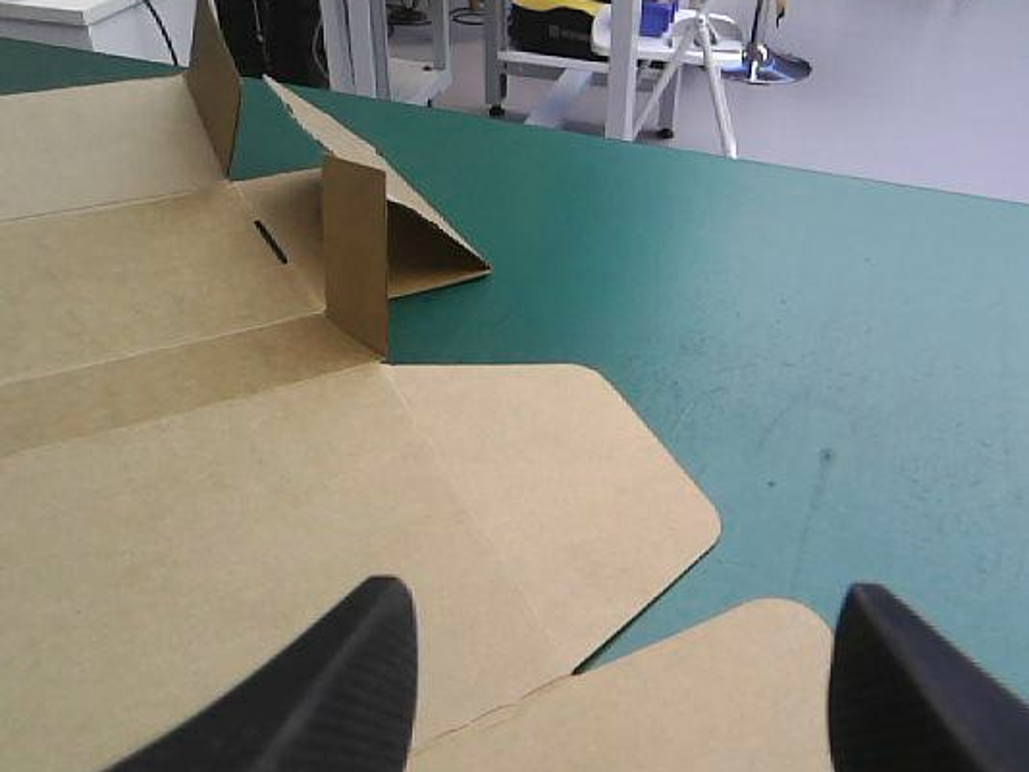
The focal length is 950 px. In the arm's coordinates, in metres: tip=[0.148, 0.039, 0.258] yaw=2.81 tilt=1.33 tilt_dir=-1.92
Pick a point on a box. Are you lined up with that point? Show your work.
Box: pixel (290, 499)
Where the gripper would land if it went straight down: below the picture
Offset right in the picture ≈ -0.124 m
Offset up in the picture ≈ 0.219 m
Picture right, in the arm's axes = (cos(yaw), sin(yaw)) = (cos(2.81), sin(2.81)) = (-0.946, 0.326)
Picture up, in the arm's axes = (-sin(yaw), cos(yaw)) = (-0.326, -0.946)
Move = offset right × picture right + offset up × picture up = -0.124 × (-0.946, 0.326) + 0.219 × (-0.326, -0.946) = (0.046, -0.248) m
Goal = tip + move = (0.148, 0.039) + (0.046, -0.248) = (0.194, -0.209) m
Length of the move = √(0.046² + (-0.248)²) = 0.252 m
Lined up (within 0.02 m)? 0.252 ≥ 0.02, so no
